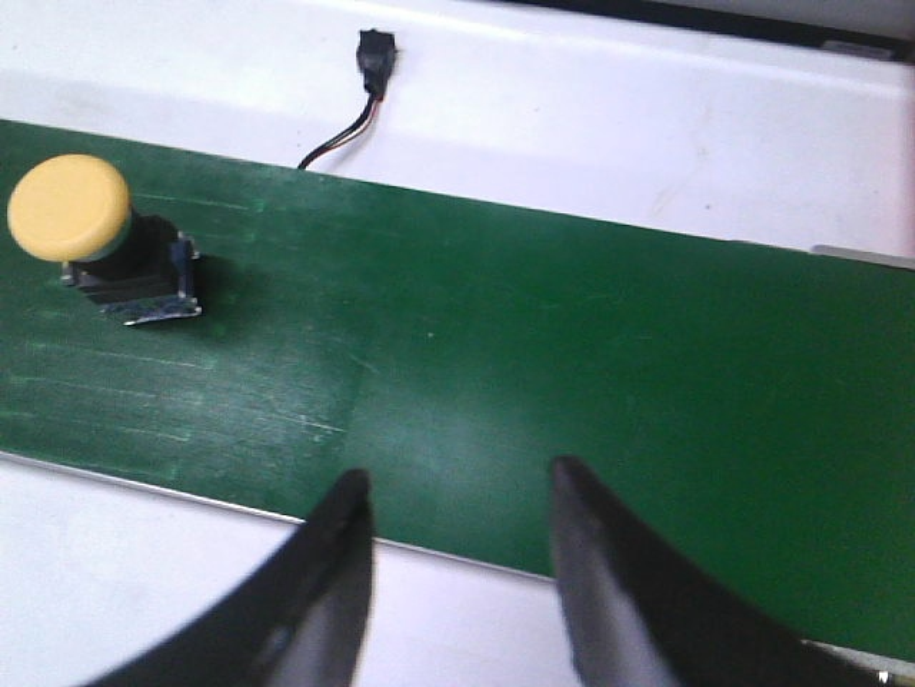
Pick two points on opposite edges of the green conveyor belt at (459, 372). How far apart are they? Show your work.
Real size ≈ 14.2 cm
Opposite edges: (430, 547), (488, 205)
Size in pixels = √((488 − 430)² + (547 − 205)²) = 347 px
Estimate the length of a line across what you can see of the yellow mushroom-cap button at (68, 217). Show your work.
Real size ≈ 3.4 cm
Opposite edges: (68, 155), (68, 259)
Size in pixels = 259 − 155 = 104 px
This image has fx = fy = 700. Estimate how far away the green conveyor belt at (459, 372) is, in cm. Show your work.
Depth = focal length × real size / size in pixels = 700 × 14.2 / 347 = 28.6 cm
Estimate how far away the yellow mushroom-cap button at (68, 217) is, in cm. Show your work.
Depth = focal length × real size / size in pixels = 700 × 3.4 / 104 = 22.9 cm
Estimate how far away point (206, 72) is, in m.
0.42
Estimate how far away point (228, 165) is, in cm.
31.4
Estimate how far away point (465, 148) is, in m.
0.40
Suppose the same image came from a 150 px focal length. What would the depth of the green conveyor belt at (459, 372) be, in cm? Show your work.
Depth = focal length × real size / size in pixels = 150 × 14.2 / 347 = 6.1 cm
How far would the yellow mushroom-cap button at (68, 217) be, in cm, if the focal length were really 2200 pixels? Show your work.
Depth = focal length × real size / size in pixels = 2200 × 3.4 / 104 = 71.9 cm
